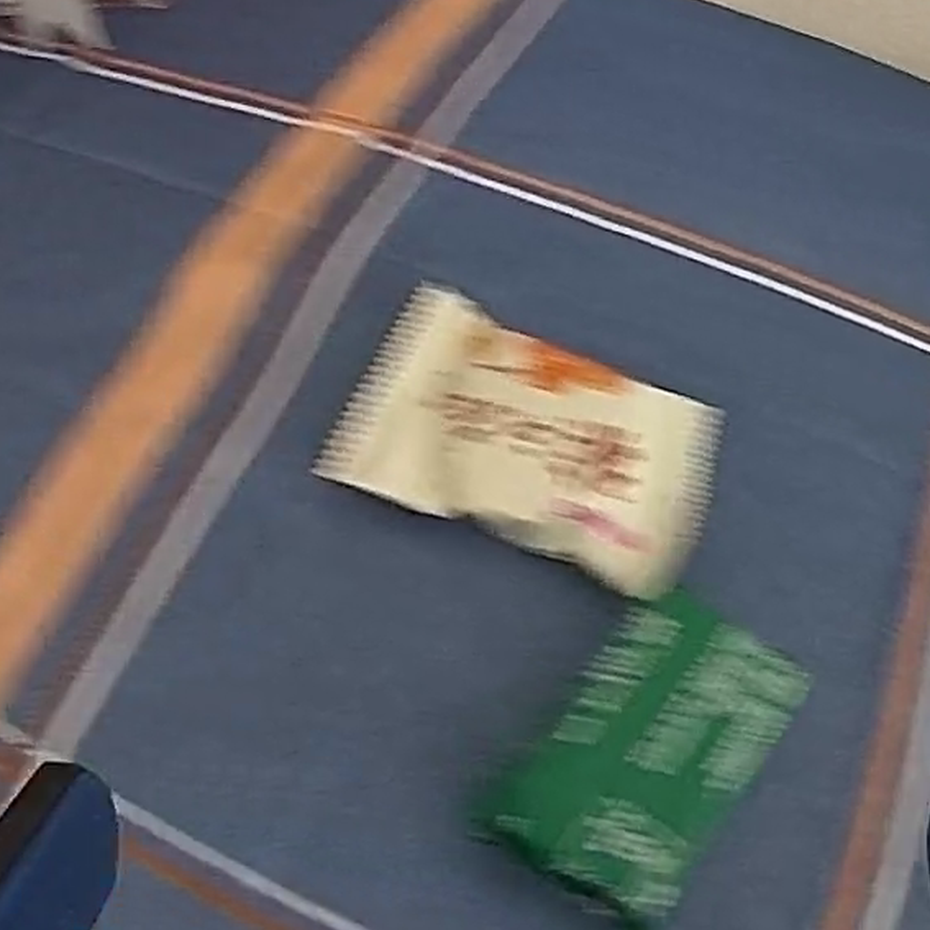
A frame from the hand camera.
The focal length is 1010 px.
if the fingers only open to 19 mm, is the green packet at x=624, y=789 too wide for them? yes
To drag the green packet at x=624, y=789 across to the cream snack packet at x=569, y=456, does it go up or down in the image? up
